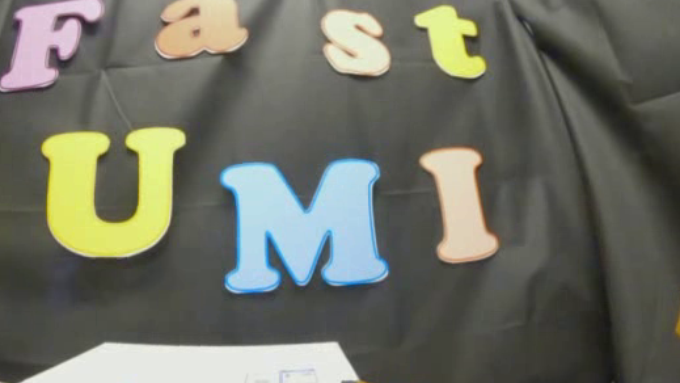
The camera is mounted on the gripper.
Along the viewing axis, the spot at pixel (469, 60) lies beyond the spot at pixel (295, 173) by 10.3 inches.
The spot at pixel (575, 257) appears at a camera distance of 39.1 inches.
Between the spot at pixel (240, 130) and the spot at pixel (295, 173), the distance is 7.3 inches.
